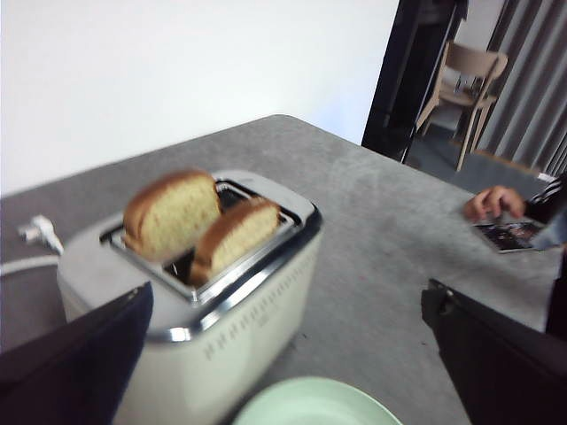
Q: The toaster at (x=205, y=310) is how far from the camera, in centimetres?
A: approximately 31.3 centimetres
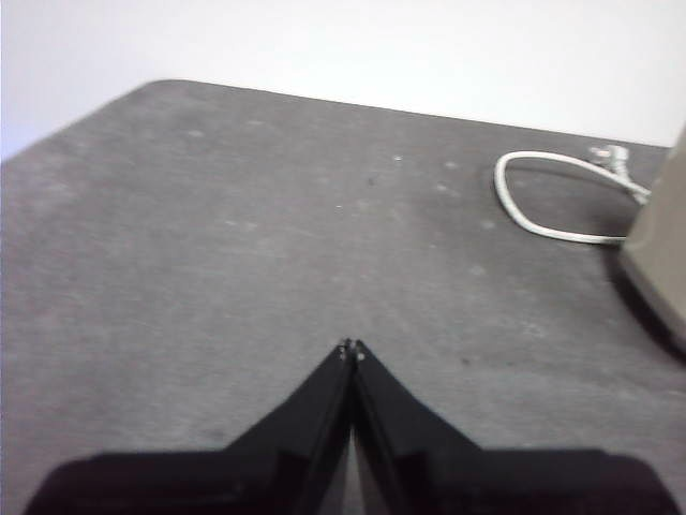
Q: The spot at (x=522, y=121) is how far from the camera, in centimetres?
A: approximately 76.3 centimetres
